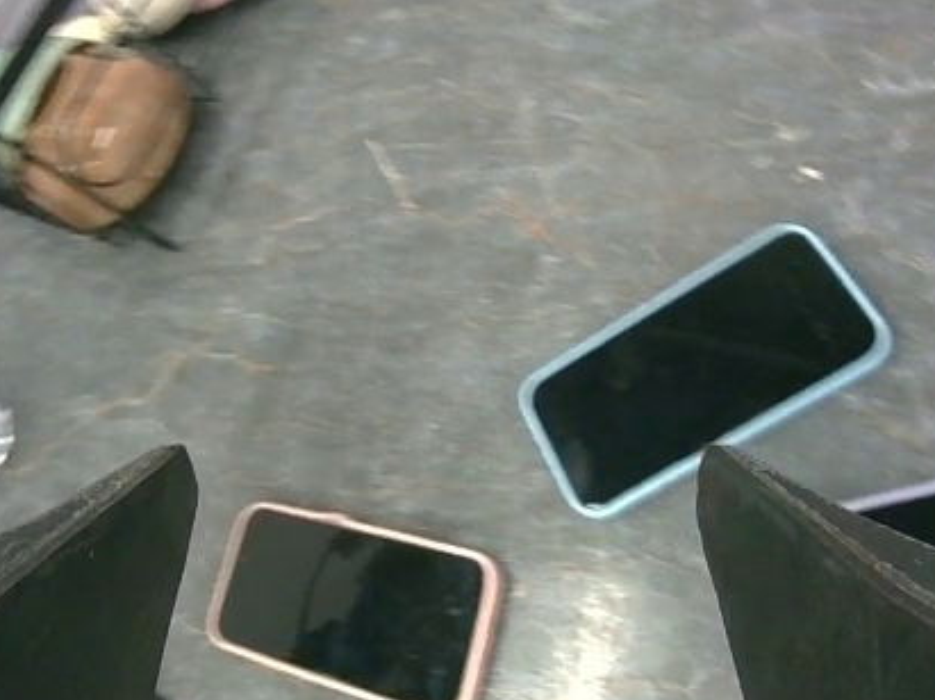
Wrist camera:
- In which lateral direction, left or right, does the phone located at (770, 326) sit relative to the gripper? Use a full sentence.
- For alignment with the phone located at (770, 326), the direction of travel is right.
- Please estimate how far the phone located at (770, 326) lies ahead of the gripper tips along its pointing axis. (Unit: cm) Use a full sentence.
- For the fingertips to be even with the phone located at (770, 326), the arm must advance 17.2 cm.
